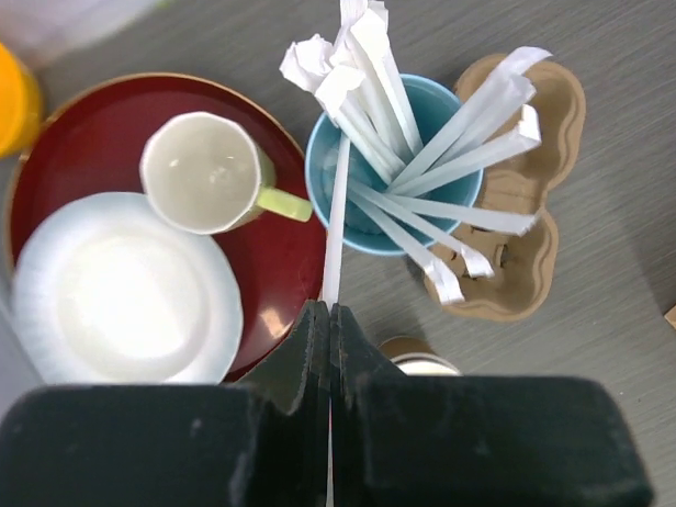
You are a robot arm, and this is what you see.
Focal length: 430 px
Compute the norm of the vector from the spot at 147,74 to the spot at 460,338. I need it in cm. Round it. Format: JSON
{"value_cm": 38}
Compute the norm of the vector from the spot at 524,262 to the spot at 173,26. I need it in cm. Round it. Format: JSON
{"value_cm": 38}
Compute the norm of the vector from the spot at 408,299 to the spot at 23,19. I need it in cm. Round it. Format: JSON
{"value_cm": 44}
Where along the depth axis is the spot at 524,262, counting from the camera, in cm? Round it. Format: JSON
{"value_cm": 37}
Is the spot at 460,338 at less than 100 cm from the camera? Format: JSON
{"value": true}
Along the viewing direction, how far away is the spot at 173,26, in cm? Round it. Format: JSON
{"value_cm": 40}
